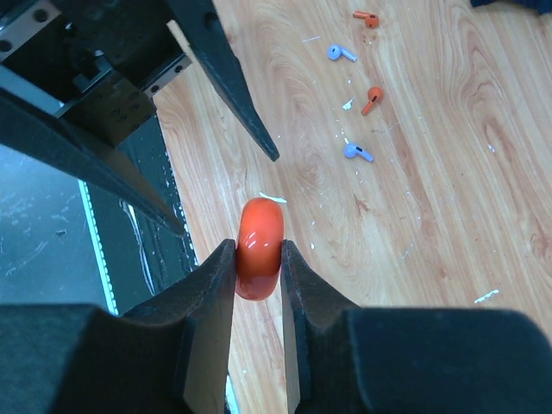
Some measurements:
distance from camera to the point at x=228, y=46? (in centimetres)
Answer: 16.6 cm
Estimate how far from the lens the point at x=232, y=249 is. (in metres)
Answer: 0.133 m
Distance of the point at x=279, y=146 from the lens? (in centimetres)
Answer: 39.6 cm
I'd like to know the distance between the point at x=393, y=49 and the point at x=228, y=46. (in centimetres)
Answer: 28.5 cm
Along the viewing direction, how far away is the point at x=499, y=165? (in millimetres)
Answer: 353 mm
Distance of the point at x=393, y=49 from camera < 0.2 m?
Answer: no
